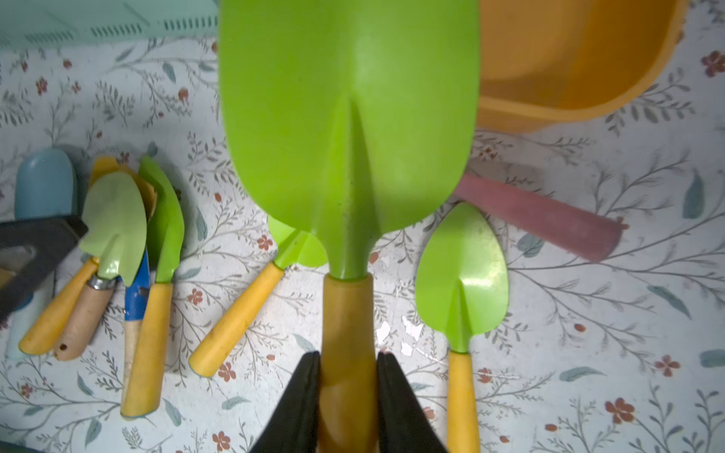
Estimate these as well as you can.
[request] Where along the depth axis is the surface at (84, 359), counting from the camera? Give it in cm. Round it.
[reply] 27 centimetres
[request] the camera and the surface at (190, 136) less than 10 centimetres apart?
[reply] No
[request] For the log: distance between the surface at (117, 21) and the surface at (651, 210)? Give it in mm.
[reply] 476 millimetres
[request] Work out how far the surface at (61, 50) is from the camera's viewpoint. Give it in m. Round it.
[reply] 0.27 metres
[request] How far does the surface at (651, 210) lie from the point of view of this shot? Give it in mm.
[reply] 193 millimetres
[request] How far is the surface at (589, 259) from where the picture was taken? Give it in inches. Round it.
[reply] 6 inches
